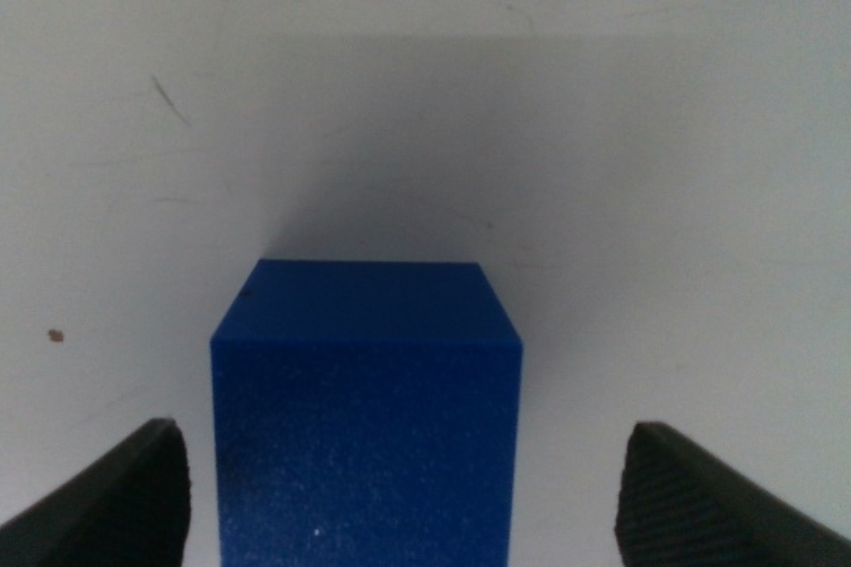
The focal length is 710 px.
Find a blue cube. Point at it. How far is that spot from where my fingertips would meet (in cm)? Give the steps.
Where the fingertips would meet: at (407, 471), depth ≈ 11.9 cm
Blue cube: at (364, 348), depth ≈ 11.8 cm
Forward = object depth - fingertip depth = 11.8 - 11.9 = -0.1 cm
Right of the fingertips ≈ -0.7 cm
Down from the fingertips ≈ -2.1 cm
Straight-line distance = √(forward² + right² + down²) = √((-0.1)² + (-0.7)² + (-2.1)²) = 2.2 cm
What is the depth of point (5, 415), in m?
0.175
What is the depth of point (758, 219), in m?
0.160
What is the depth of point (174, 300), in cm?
16.7
